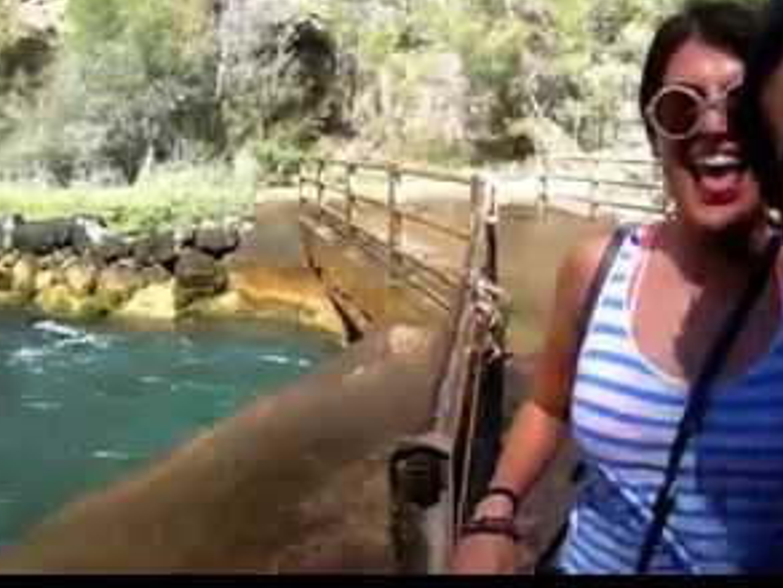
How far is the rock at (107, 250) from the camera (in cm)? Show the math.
Opposite edges: (90, 249), (130, 249)
Physical span ≈ 32.2 cm
Apparent span = 130 − 90 = 40 px
Focal length ≈ 1130 px
Depth = focal length × physical span ÷ apparent span = 1130 × 32.2 ÷ 40 = 909.6 cm
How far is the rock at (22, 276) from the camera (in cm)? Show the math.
Opposite edges: (26, 255), (21, 296)
Physical span ≈ 34.2 cm
Apparent span = √((26 − 21)² + (296 − 255)²) = 41 px
Depth = focal length × physical span ÷ apparent span = 1130 × 34.2 ÷ 41 = 942.6 cm
